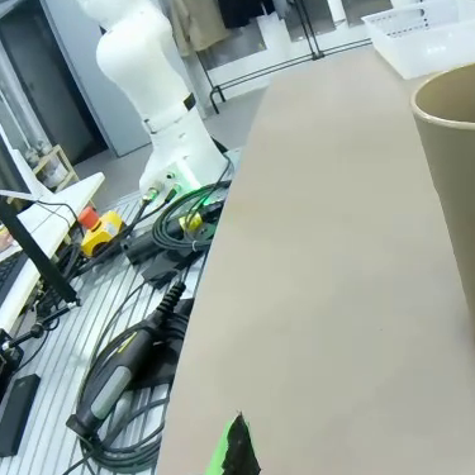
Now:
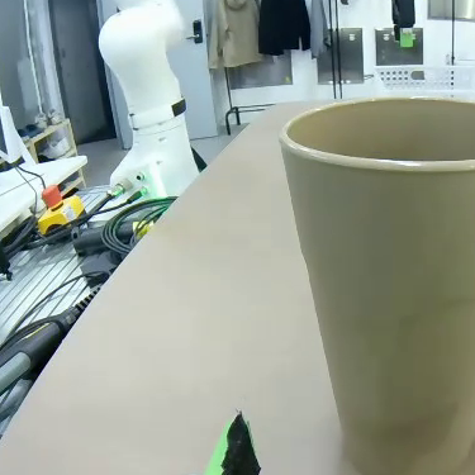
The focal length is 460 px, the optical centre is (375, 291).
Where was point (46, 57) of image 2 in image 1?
[17, 95]
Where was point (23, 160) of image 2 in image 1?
[42, 194]
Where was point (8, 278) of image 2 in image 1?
[77, 304]
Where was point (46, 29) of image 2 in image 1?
[9, 69]
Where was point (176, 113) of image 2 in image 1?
[189, 107]
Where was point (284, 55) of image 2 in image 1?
[251, 23]
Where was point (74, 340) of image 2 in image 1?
[195, 332]
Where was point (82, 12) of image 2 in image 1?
[38, 41]
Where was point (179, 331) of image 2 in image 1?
[295, 295]
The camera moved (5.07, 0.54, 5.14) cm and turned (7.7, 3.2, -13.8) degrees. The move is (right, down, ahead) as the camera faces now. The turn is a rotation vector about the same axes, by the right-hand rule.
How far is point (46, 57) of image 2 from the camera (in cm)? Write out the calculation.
In image 1: (17, 95)
Lens distortion: too large to triangulate
Depth by eye: about 295.6 cm
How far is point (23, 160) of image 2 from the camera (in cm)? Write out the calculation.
In image 1: (42, 194)
Lens distortion: too large to triangulate
Depth by eye: about 96.5 cm
